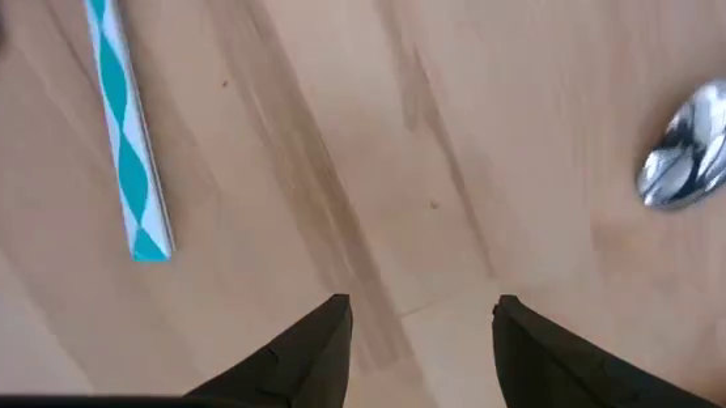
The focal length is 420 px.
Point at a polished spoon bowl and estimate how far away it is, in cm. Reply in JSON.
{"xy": [697, 141], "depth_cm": 17.0}
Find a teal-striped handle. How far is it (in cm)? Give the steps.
Location: (126, 143)
Endpoints: (108, 133), (146, 126)
Apparent size = √((146 - 108)² + (133 - 126)²) = 39 px
True size ≈ 1.4 cm
Depth = focal length × true size / apparent size = 420 × 1.4 / 39 = 15.1 cm
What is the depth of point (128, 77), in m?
0.154
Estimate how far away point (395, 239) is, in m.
0.182
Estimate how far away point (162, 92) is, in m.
0.161
